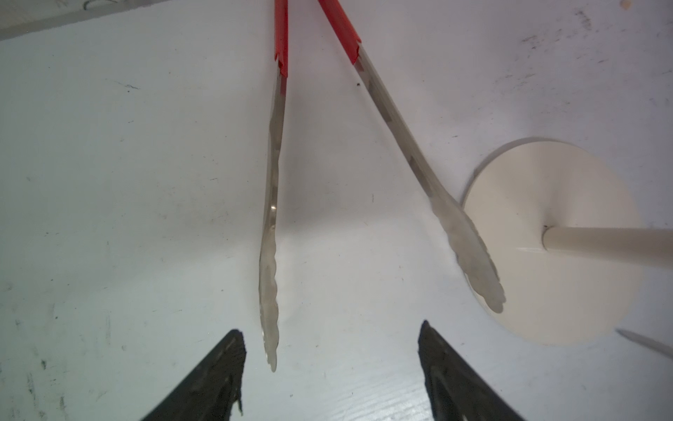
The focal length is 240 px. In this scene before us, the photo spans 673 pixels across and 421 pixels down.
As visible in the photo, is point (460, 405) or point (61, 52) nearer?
point (460, 405)

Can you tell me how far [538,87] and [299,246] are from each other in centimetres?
22.3

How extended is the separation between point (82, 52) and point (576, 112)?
38.8cm

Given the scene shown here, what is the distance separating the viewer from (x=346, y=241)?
17.4 centimetres

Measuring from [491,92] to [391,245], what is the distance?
13.9 cm

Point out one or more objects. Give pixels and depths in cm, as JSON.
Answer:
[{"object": "cream-white pole rack", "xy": [568, 189], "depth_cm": 17.7}]

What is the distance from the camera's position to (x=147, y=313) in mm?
166

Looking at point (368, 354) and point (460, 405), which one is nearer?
point (460, 405)

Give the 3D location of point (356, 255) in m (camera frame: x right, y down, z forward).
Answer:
(0.018, 0.033, 0.173)

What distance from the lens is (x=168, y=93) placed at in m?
0.18

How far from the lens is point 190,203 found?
0.567 ft

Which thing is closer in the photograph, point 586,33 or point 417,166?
point 417,166

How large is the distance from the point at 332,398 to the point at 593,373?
0.624 feet

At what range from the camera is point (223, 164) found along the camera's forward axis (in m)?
0.18

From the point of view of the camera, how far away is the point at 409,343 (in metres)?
0.17

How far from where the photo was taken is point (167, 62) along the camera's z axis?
18.1 cm

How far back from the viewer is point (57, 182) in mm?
172

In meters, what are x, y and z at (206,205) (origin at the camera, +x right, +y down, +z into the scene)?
(-0.093, -0.002, 0.173)
